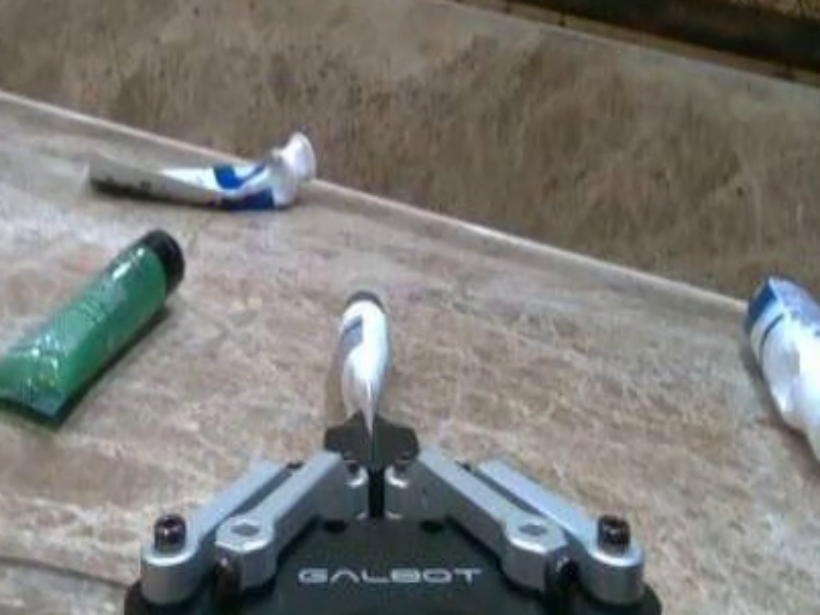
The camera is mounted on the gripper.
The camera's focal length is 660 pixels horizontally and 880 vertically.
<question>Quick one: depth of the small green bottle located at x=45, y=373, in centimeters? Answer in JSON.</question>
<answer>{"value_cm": 22.4}</answer>
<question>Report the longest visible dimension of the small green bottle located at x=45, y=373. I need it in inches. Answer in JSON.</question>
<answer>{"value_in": 3.7}</answer>
